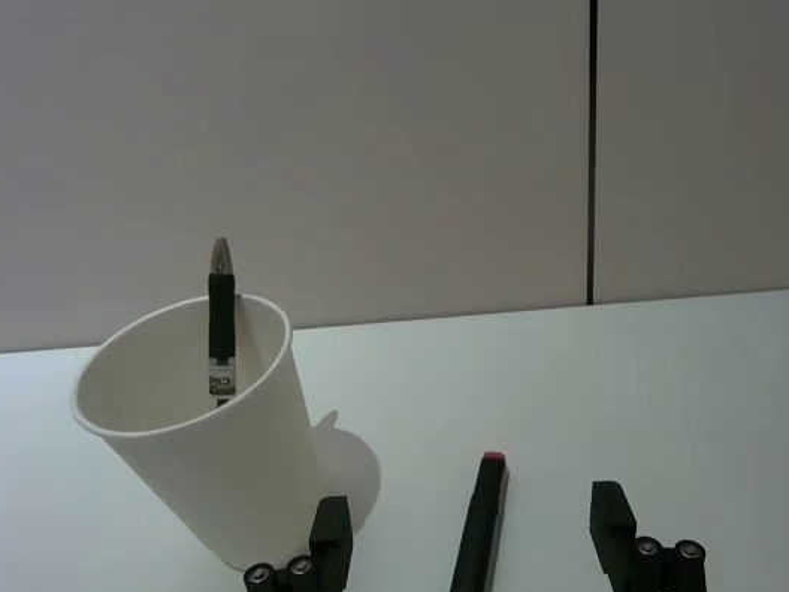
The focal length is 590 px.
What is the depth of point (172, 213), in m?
0.388
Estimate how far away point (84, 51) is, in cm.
32.7
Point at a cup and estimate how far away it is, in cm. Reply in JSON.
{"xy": [236, 468], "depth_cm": 23.6}
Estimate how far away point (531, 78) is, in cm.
33.2
